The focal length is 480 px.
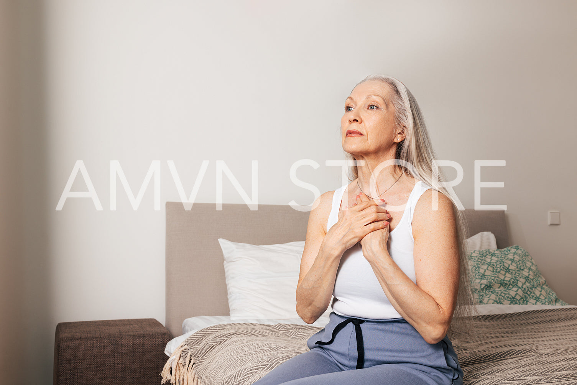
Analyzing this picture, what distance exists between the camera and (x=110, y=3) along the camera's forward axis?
251 centimetres

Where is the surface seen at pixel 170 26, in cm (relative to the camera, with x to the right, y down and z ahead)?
(-65, -91, 263)

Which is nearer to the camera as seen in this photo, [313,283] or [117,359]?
[313,283]

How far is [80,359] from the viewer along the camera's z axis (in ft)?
6.43

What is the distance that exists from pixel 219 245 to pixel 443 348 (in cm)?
159

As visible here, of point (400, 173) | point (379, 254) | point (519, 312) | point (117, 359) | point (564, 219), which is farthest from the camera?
point (564, 219)

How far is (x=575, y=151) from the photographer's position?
3.55 metres

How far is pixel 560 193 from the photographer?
3521 mm

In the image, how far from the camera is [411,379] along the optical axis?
1.06 meters

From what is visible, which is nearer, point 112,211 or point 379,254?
point 379,254

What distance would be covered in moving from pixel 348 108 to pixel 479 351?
950mm

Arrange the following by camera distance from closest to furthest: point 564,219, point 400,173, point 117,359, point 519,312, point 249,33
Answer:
point 400,173
point 117,359
point 519,312
point 249,33
point 564,219

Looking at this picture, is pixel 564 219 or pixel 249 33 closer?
pixel 249 33

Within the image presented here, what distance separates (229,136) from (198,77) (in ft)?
1.20

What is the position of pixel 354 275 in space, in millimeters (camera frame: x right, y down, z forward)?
(171, 214, 1238)

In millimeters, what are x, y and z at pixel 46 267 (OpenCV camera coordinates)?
(-1193, 372, 2355)

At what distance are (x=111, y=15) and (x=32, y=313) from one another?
157 centimetres

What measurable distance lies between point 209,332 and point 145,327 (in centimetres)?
50

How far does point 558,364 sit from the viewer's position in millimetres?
1443

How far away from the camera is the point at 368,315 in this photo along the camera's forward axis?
3.92 ft

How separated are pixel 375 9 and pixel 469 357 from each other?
7.52 ft

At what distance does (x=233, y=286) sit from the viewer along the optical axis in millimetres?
2332

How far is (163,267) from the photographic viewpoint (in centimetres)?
257
